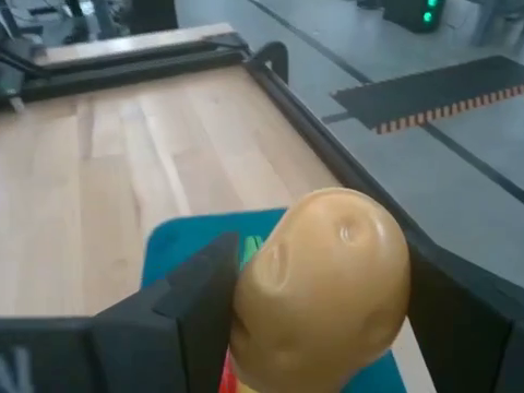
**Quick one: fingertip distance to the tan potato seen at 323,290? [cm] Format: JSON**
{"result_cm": 3}

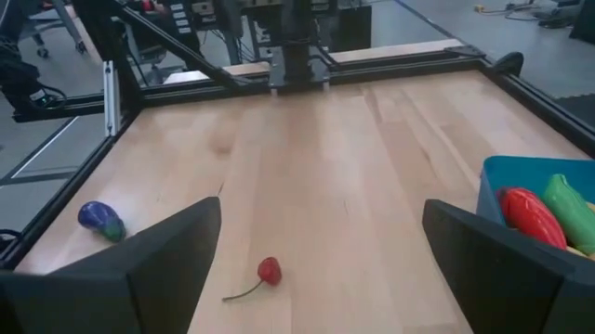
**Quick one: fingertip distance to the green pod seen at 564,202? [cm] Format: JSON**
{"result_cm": 28}

